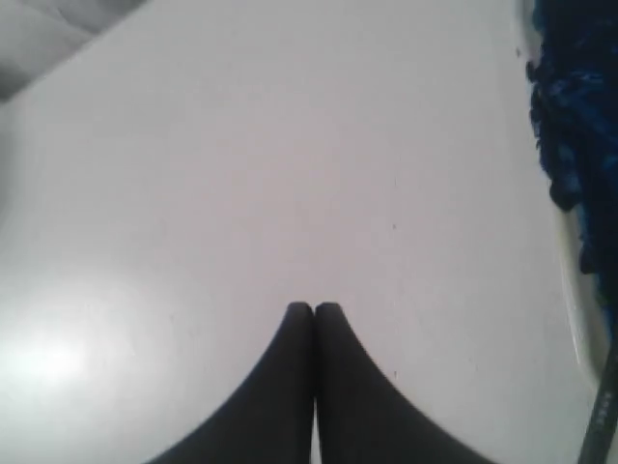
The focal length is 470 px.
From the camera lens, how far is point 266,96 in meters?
0.419

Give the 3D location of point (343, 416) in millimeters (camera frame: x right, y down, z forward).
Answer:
(5, 30, 71)

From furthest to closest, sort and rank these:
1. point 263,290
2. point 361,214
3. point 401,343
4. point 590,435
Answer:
1. point 263,290
2. point 361,214
3. point 401,343
4. point 590,435

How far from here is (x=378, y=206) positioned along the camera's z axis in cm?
32.8

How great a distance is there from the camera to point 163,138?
0.497 metres

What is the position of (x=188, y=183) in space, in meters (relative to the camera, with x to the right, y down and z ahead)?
(-0.115, -0.026, 0.456)

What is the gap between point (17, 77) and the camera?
783mm

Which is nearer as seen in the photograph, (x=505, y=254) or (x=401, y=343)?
(x=505, y=254)

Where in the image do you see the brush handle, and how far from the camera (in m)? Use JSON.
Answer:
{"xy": [601, 417], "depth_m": 0.232}

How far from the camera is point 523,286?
26.4 centimetres

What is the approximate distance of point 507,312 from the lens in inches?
10.47

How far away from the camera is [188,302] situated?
1.368ft

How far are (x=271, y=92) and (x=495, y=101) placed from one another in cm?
19.4

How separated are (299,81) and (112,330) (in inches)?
11.82

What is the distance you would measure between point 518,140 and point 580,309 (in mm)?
100

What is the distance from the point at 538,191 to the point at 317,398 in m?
0.218

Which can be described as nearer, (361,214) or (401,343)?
(401,343)

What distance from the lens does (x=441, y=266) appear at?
29.2 centimetres
